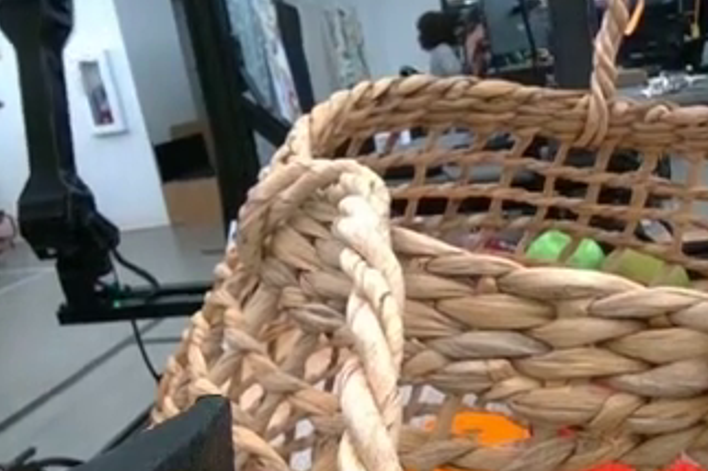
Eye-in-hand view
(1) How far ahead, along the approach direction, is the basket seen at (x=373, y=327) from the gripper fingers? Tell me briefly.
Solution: Roughly 18 millimeters.
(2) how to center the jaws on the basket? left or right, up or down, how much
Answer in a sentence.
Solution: It needs 20 millimeters to the left and 8 millimeters up.
